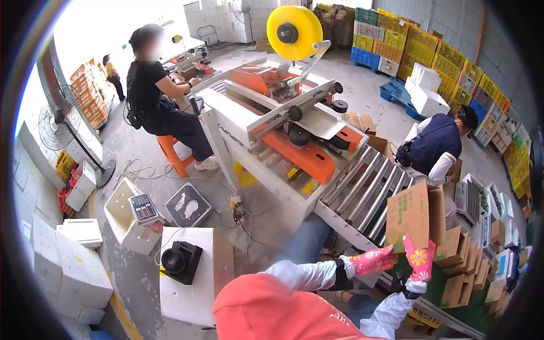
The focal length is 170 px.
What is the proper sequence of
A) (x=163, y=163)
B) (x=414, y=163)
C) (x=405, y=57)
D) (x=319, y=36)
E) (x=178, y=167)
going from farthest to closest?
(x=405, y=57) > (x=163, y=163) > (x=178, y=167) > (x=414, y=163) > (x=319, y=36)

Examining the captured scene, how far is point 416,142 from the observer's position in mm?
919

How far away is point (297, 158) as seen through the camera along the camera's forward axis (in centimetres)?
66.3

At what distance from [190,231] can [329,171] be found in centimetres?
69.5

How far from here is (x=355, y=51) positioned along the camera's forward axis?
2290mm

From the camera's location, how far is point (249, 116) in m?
0.585

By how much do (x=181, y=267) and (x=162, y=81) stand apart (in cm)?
101.5

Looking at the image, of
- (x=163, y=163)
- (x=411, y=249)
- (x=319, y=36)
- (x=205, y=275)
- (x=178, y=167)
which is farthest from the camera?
(x=163, y=163)

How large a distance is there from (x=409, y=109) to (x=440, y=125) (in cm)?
120.9

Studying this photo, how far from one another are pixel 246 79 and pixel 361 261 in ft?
2.766

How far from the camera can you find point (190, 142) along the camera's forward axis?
111.2 cm

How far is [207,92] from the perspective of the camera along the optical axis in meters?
0.745

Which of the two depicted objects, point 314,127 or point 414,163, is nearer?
point 314,127

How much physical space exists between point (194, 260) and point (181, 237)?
16.3 cm

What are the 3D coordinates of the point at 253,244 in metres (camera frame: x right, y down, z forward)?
(-0.161, 0.470, 1.044)

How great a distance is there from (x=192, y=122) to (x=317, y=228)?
95.5 cm

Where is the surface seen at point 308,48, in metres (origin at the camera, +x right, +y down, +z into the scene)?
(0.089, -0.367, 0.419)

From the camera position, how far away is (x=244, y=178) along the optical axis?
1.135 metres

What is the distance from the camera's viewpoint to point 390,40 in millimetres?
1727

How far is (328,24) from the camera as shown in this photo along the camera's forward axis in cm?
239.7

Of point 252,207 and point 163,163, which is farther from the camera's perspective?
point 163,163

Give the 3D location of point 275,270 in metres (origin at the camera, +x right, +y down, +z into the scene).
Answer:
(-0.007, 0.212, 0.329)

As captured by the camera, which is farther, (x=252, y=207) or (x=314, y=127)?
(x=252, y=207)
